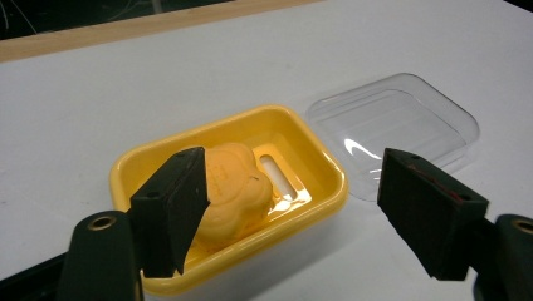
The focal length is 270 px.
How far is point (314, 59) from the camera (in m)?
0.305
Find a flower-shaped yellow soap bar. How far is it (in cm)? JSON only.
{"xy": [239, 184], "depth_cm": 14.7}
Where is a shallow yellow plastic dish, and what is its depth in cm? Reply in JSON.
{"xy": [269, 128], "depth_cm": 20.9}
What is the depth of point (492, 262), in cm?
6.1
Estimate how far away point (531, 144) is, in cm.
24.2
